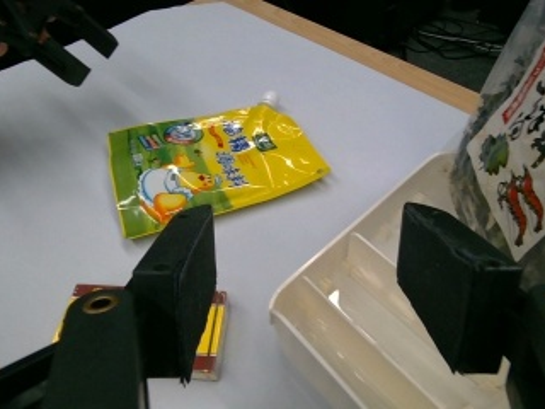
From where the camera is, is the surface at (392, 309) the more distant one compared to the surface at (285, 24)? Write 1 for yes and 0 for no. 0
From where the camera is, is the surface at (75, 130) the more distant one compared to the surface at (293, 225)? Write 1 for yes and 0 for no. 1
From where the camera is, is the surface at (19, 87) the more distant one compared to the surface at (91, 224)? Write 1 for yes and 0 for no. 1
